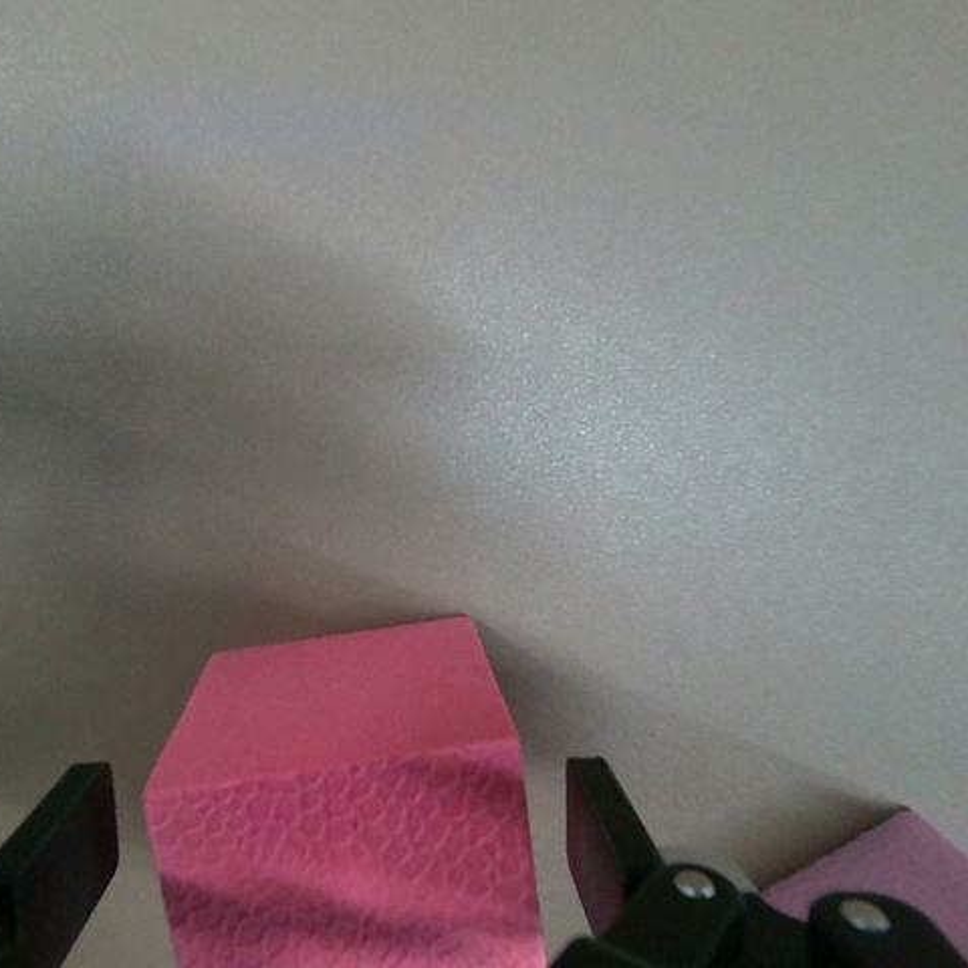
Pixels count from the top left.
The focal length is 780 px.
(1) what is distance of the pink block @ [337, 811] to the camera
Solution: Roughly 12.0 cm.
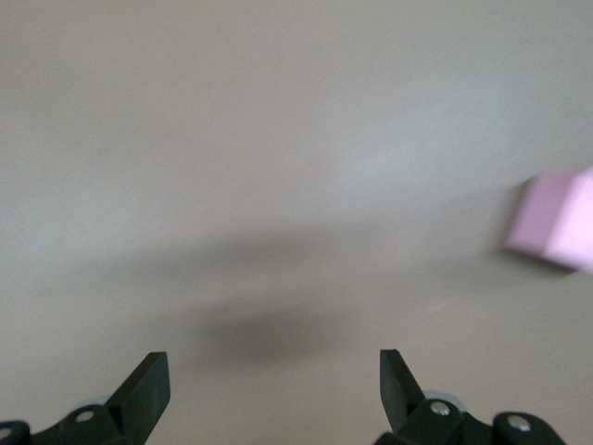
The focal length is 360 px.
(2) what is distance of the purple block @ [552, 227] to the camera
Solution: Roughly 24.9 cm.
